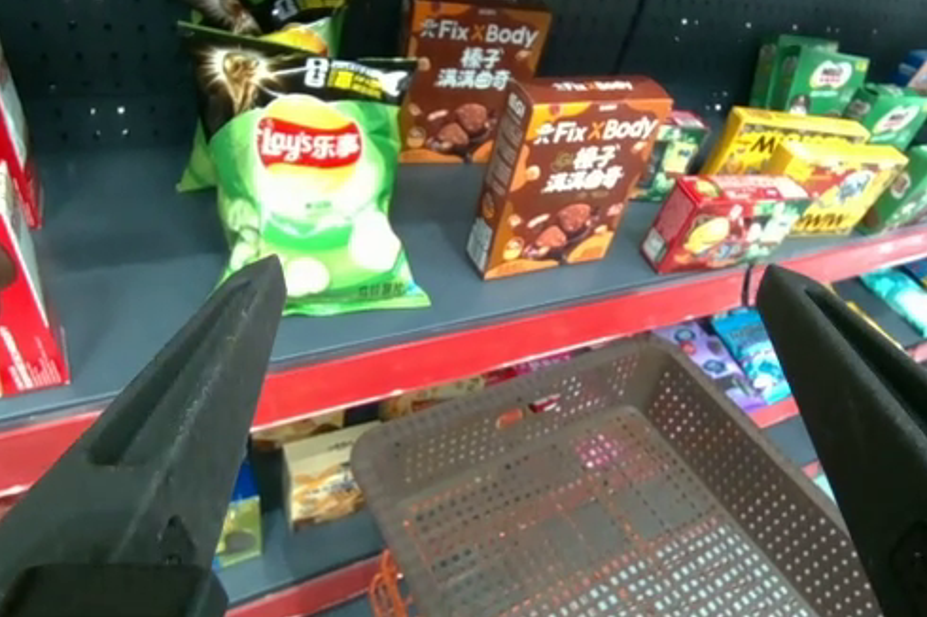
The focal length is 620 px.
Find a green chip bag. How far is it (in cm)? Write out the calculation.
Position in the image: (301, 110)
Edges: (300, 55), (314, 315)
Span in the image = sqrt((314 - 300)^2 + (315 - 55)^2) = 260 px
Physical span ≈ 19.4 cm
Distance from the camera = focal length * physical span / span in the image = 620 * 19.4 / 260 = 46.3 cm
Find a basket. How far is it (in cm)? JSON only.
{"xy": [608, 508], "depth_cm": 59.1}
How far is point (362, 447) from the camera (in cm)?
49.0
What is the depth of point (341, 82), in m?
0.472
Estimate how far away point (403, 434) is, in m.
0.505
